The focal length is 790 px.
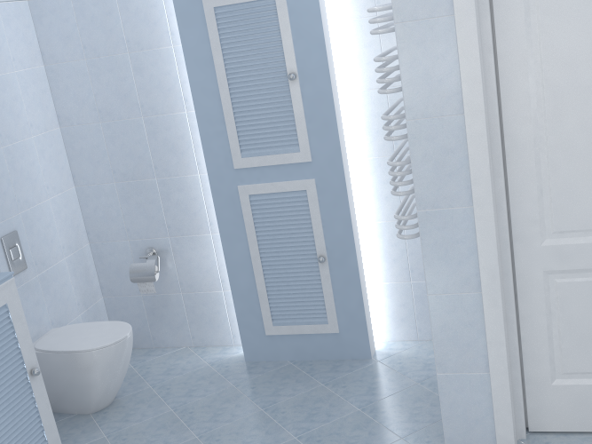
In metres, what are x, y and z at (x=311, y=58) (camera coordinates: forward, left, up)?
(3.62, -0.07, 0.75)

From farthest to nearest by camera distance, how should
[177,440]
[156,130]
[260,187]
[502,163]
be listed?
[156,130] > [260,187] > [177,440] > [502,163]

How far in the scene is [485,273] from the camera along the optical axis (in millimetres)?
2843

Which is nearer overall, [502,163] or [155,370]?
[502,163]

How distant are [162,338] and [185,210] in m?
0.82

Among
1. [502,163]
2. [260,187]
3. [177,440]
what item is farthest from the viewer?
[260,187]

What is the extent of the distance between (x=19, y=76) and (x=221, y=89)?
108 centimetres

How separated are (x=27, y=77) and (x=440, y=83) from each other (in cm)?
236

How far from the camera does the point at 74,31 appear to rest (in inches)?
163

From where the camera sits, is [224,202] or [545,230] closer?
[545,230]

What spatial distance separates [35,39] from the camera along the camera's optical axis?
4.20m

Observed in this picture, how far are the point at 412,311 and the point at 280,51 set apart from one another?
58.4 inches

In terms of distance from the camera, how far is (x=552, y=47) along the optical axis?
8.76ft

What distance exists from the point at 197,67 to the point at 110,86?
2.07 ft

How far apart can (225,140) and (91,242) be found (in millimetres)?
1163

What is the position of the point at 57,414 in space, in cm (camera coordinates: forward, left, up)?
(400, 121, -97)

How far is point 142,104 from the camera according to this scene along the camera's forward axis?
4157 mm

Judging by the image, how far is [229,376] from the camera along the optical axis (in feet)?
13.4

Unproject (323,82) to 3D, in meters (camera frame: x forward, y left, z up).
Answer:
(3.64, -0.13, 0.64)

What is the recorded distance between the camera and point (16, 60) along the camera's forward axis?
4039 millimetres

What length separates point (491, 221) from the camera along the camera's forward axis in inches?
109

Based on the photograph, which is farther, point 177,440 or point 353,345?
point 353,345

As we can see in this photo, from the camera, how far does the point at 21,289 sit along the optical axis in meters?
3.93
